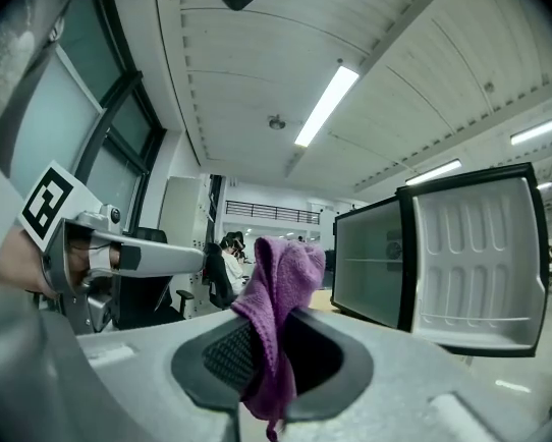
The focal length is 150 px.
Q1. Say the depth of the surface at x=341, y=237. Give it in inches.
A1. 28.6 inches.

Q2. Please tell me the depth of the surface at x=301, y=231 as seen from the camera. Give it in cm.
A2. 513.4 centimeters.

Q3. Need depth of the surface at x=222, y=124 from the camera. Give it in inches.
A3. 81.3 inches.

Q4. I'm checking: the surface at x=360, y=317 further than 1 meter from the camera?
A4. No.

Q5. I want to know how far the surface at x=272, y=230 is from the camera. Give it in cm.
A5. 510.6 centimeters.

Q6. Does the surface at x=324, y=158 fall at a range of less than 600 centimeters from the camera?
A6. Yes.

